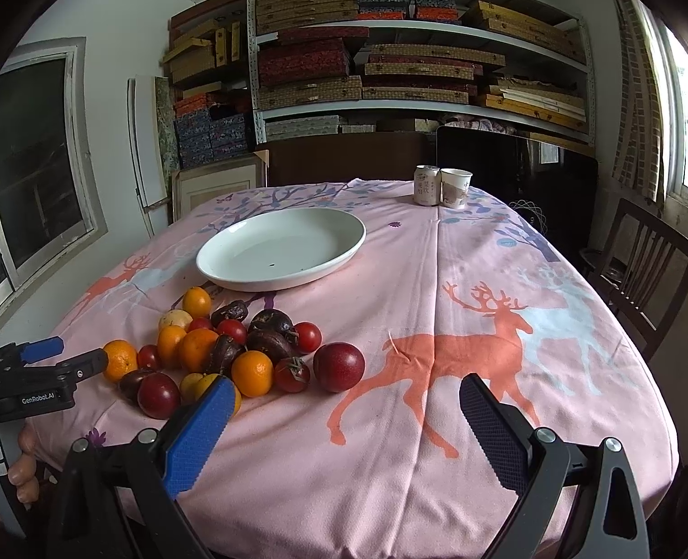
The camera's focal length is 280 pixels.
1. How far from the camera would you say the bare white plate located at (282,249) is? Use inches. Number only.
17.1
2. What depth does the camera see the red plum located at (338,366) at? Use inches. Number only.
7.7
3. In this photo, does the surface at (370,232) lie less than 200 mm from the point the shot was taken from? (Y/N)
N
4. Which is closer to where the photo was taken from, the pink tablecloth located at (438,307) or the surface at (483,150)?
pink tablecloth located at (438,307)
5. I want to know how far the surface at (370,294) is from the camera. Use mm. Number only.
328
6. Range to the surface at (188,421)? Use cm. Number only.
7.1
